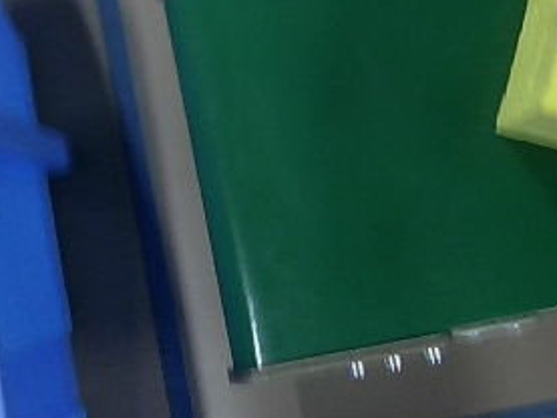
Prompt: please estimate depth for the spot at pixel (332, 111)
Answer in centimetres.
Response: 34.2

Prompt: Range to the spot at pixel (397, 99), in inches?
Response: 13.4

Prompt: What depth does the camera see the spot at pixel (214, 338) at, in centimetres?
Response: 41.3

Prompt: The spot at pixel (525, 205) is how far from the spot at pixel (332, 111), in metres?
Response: 0.078

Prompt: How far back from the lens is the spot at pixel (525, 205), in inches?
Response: 13.3

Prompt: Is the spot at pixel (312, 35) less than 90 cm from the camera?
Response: yes

